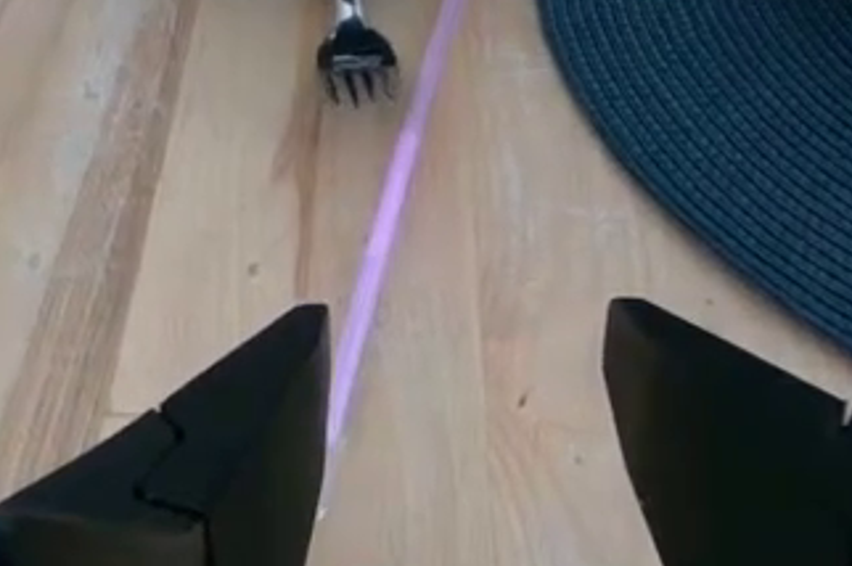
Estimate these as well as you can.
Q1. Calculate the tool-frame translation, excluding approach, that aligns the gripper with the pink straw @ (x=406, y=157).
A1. 0.2 centimeters left; 2.9 centimeters down

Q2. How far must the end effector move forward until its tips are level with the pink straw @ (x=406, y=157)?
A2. approximately 15.3 centimeters

